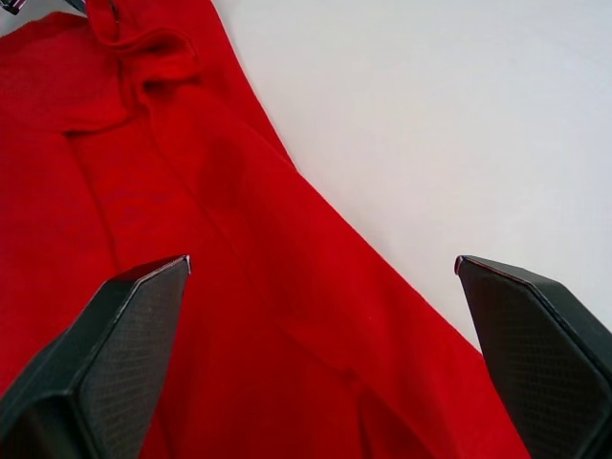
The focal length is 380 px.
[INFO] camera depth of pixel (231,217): 0.182 meters
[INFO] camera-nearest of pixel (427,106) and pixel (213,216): Pixel (213,216)
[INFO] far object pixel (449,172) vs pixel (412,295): Pixel (449,172)
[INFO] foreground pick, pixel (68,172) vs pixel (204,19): Pixel (68,172)
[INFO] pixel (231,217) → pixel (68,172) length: 0.102 meters
